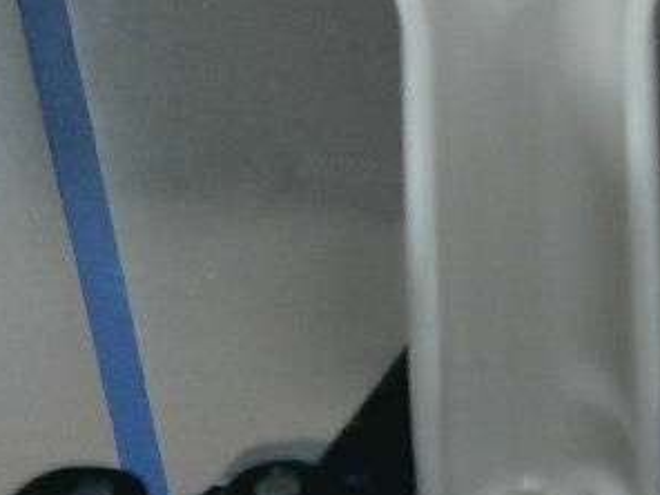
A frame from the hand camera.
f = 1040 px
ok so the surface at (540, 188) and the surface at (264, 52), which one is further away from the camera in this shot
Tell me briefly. The farther one is the surface at (264, 52).
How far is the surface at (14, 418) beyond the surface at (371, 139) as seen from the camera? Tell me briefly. Looks like 41 mm.
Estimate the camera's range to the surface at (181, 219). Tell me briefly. The surface at (181, 219) sits about 216 mm away.
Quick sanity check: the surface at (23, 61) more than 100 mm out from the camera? Yep.
